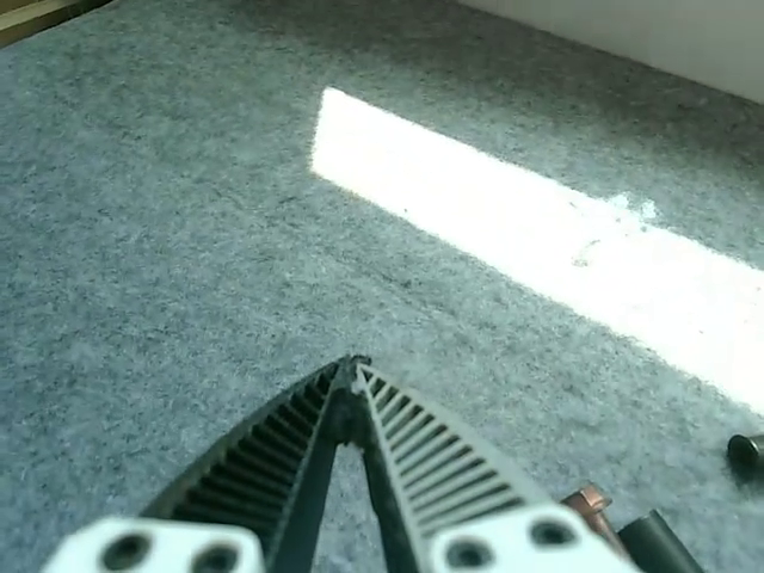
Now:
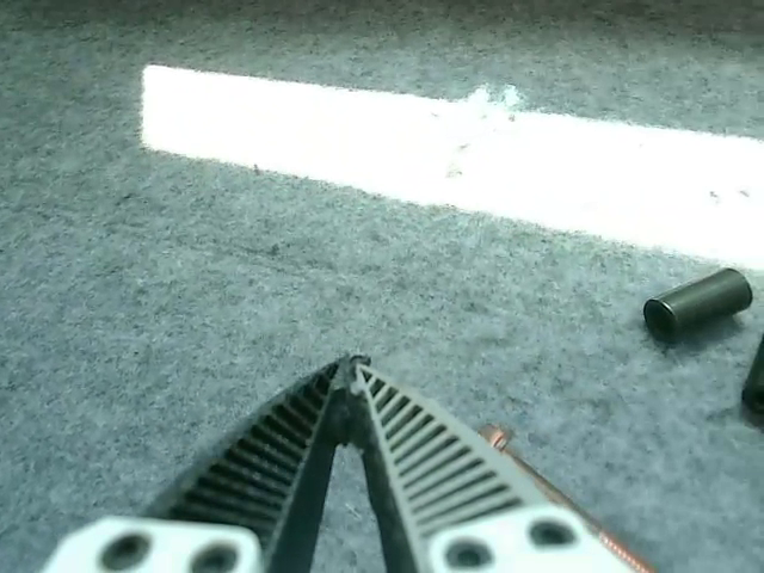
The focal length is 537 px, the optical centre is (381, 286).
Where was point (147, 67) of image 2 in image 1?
[327, 88]
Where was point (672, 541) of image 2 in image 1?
out of view
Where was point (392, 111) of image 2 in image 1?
[534, 190]
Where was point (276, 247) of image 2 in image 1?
[409, 282]
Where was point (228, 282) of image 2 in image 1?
[362, 299]
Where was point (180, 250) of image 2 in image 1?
[326, 258]
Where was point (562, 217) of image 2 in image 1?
[671, 334]
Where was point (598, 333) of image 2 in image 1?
[682, 449]
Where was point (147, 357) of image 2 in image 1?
[281, 342]
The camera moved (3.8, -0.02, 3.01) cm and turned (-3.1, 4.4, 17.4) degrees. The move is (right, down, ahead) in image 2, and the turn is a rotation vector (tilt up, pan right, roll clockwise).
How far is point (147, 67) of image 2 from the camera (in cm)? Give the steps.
Same point in image 1: (327, 88)
Lens distortion: small
Corrected for the turn = (327, 88) rotated by (3.1, -4.4, -17.4) degrees = (220, 84)
Shift in x = 220 - 147 = 73 px
Pixels from centre = 220 - 381 = -161 px
Depth = (focal length * move right - pixels from centre * move ahead) / shift = (537 * 3.8 - (-161) * 3.01) / 73 = (2040.6 - (-484.61)) / 73 = 2525.21 / 73 = 34.6 cm
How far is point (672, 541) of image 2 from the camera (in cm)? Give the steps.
Same point in image 1: out of view, so can't triangulate
Estimated depth ~ 16.9 cm
